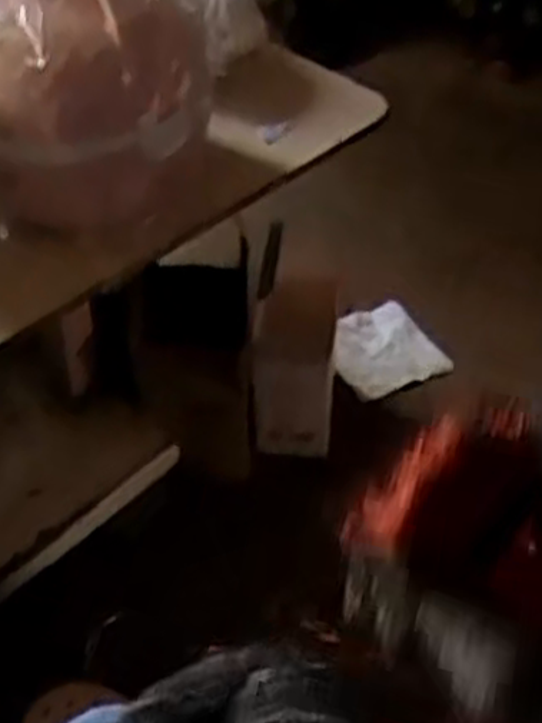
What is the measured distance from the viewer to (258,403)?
1058 mm

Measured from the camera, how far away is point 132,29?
0.63 meters

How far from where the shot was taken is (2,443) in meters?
0.98

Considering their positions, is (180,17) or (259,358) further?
(259,358)

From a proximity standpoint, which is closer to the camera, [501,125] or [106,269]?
[106,269]

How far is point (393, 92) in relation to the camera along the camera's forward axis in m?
1.56

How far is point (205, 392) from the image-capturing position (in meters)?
1.03

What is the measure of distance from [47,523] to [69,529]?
0.118 feet

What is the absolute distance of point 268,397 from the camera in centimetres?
106.1

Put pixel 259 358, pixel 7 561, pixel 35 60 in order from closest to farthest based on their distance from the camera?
pixel 35 60 < pixel 7 561 < pixel 259 358

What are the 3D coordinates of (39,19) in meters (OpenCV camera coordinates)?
(-0.137, -0.203, 0.609)

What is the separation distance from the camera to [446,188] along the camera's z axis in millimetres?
1239

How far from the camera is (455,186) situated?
1.24 meters

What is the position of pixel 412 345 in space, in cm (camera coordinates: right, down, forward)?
(16.3, -1.8, 122.8)

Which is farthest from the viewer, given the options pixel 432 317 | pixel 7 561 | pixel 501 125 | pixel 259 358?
pixel 501 125

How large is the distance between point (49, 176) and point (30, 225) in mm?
48

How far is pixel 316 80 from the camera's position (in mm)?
908

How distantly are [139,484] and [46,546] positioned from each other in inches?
4.36

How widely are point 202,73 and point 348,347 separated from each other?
0.59 m

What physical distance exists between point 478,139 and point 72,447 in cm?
90.8

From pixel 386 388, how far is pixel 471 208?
9.66 inches

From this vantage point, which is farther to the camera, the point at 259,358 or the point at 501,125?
the point at 501,125

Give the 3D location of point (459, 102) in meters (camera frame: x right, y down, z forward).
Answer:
(0.280, -0.385, 1.577)
